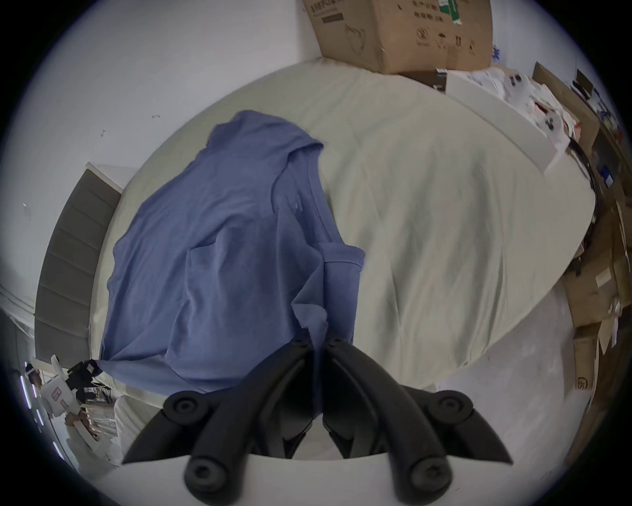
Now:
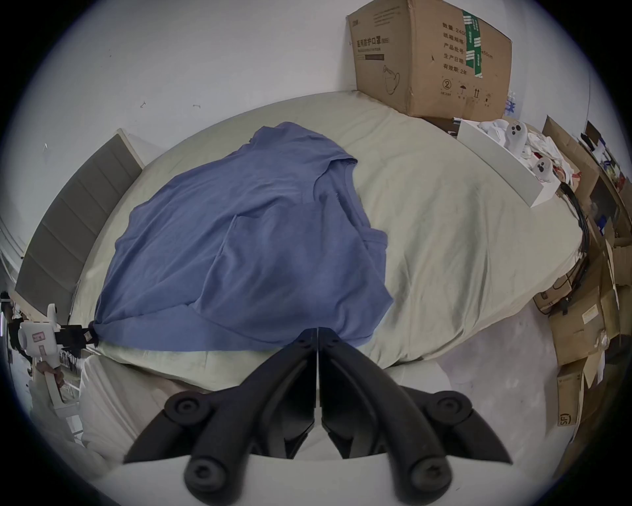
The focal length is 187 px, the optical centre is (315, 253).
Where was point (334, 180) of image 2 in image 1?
[295, 177]
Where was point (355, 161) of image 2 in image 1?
[321, 146]
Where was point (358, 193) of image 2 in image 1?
[326, 191]
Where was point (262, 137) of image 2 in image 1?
[215, 138]
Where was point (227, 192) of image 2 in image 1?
[187, 216]
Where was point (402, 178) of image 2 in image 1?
[384, 157]
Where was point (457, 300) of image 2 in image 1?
[462, 330]
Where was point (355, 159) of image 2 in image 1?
[320, 143]
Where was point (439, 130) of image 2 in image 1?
[422, 86]
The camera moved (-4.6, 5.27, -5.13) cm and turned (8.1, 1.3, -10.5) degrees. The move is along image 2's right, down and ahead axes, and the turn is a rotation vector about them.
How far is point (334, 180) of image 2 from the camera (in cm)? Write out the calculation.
Match in image 1: (295, 177)
Lens distortion: small
Corrected for the turn = (295, 177) rotated by (-8.1, -1.3, 10.5) degrees = (303, 203)
Shift in x = 303 − 334 = -31 px
Pixels from centre = 303 − 315 = -12 px
Depth = (focal length × move right − pixels from centre × move ahead) / shift = (187 × (-4.6) − (-12) × (-5.13)) / (-31) = (-860.2 − 61.56) / (-31) = -921.76 / (-31) = 29.7 cm
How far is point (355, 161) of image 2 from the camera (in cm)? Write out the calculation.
Match in image 1: (321, 146)
Lens distortion: too large to triangulate
Depth ≈ 31.6 cm
